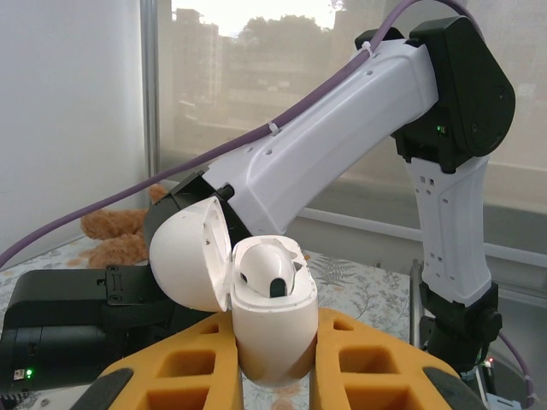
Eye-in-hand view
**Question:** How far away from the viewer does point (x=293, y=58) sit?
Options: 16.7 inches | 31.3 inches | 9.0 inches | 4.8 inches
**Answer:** 31.3 inches

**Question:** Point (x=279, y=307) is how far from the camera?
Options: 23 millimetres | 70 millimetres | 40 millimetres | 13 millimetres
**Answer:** 70 millimetres

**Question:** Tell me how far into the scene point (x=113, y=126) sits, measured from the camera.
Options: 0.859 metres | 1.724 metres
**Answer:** 0.859 metres

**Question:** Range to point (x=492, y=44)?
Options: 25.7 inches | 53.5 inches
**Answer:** 25.7 inches

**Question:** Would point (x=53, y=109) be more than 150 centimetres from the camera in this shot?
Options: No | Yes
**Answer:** No

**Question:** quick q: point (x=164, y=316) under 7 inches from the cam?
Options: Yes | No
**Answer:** No

